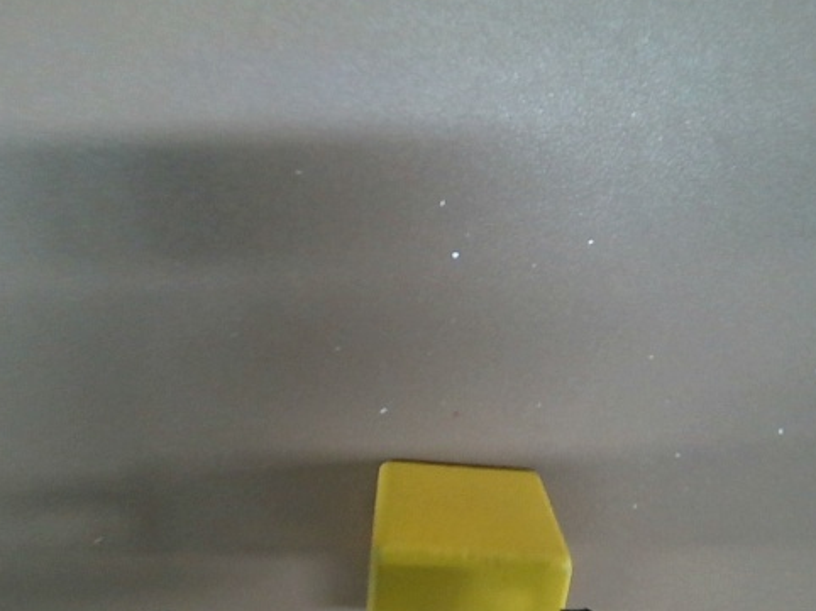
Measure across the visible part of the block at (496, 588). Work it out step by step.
Actual size ≈ 4.6 cm
Opposite edges: (369, 580), (566, 593)
Size in the image = √((566 - 369)² + (593 - 580)²) = 197 px
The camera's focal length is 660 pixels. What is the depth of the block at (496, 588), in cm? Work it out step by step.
Depth = focal length × actual size / size in the image = 660 × 4.6 / 197 = 15.4 cm
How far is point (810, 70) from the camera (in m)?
0.160
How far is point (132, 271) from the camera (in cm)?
17.8
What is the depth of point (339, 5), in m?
0.156
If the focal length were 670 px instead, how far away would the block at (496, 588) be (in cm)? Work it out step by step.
Depth = focal length × actual size / size in the image = 670 × 4.6 / 197 = 15.6 cm
